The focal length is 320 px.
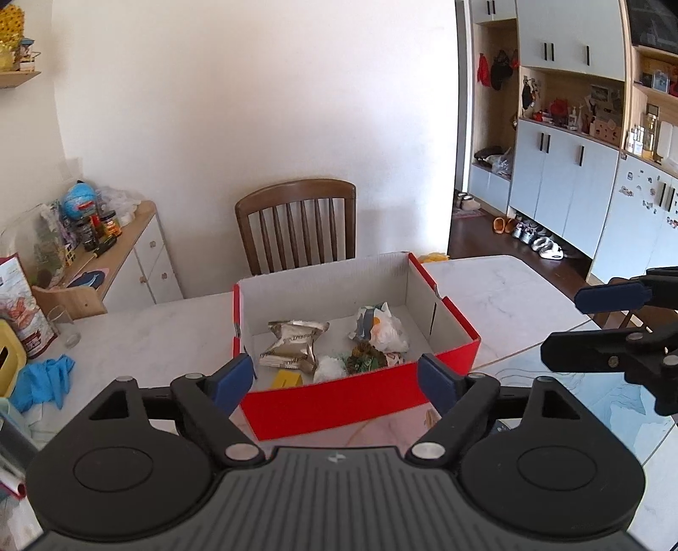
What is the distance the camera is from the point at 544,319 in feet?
1.645

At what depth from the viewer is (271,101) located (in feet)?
3.264

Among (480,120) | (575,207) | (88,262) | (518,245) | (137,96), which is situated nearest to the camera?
(88,262)

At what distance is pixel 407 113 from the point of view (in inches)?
44.74

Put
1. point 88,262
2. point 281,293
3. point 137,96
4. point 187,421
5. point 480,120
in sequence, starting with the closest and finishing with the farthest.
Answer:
point 187,421, point 281,293, point 88,262, point 137,96, point 480,120

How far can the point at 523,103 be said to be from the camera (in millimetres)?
1972

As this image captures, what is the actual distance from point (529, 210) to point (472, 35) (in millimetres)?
1767

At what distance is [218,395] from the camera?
99mm

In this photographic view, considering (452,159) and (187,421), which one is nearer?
(187,421)

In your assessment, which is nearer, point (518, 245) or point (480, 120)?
point (518, 245)

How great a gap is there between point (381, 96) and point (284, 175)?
498mm

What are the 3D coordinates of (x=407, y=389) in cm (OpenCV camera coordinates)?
(8.7, 12.6, 35.3)

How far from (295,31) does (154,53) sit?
0.516 m

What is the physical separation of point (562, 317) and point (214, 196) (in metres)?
1.178

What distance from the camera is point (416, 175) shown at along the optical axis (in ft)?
4.276

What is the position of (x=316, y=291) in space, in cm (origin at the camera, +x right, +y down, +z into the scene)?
(-2.8, 1.3, 50.3)

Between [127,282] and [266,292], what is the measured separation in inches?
21.67

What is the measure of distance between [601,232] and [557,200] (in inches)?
18.32

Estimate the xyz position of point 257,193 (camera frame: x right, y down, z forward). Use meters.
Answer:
(-0.271, -0.321, 1.079)

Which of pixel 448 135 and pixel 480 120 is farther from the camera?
pixel 480 120

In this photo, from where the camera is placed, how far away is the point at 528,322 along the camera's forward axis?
50.2 cm

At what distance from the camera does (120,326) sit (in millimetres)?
548

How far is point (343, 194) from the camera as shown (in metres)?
1.162
